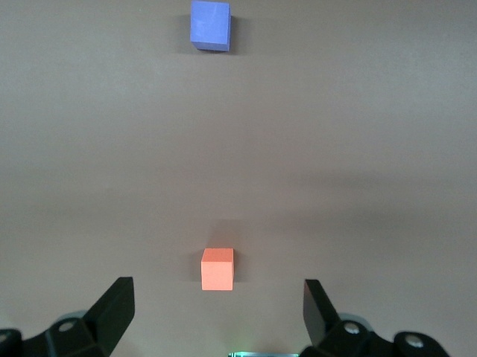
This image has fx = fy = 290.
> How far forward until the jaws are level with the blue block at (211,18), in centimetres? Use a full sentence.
Counting only the direction the gripper points, the blue block at (211,18) is ahead of the jaw tips by 32.2 cm.
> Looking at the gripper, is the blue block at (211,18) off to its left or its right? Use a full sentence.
To bring the tool in line with the blue block at (211,18), nudge it left.
